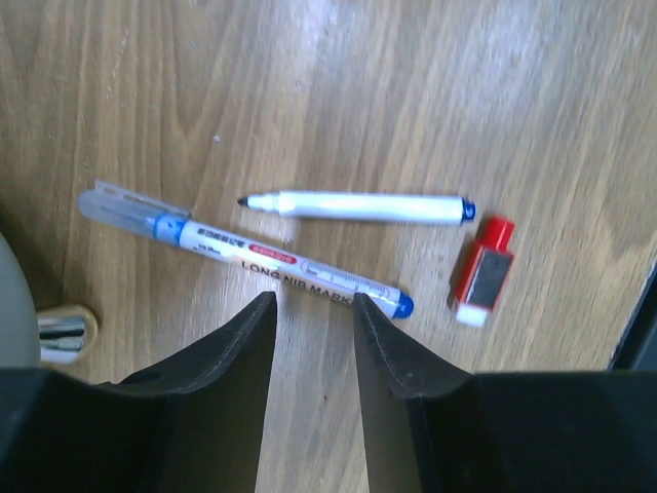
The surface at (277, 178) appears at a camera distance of 15.4 cm.
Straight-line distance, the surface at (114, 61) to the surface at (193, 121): 3.6 cm.
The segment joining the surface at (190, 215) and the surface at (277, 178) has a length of 3.9 cm.
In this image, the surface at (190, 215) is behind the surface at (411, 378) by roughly 8.8 cm.
